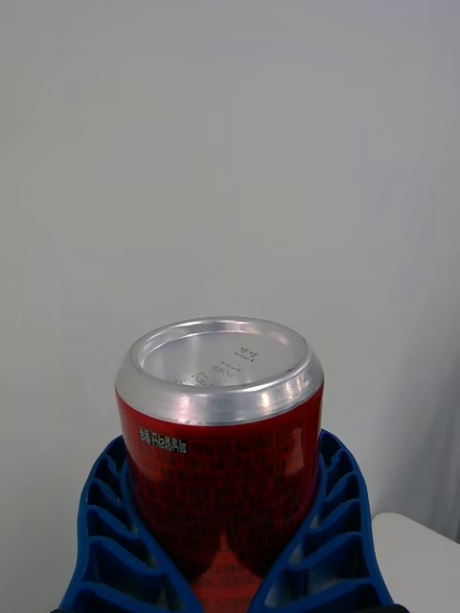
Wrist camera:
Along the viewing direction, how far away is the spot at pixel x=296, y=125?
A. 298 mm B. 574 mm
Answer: A
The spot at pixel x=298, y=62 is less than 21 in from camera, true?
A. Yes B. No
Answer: A
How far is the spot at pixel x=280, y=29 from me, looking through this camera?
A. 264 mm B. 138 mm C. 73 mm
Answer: A
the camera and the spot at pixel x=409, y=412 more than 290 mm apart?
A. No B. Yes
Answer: B
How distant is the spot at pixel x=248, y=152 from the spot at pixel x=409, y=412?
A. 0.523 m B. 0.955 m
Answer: A
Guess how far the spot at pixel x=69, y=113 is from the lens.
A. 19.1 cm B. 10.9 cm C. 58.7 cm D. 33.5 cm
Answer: A
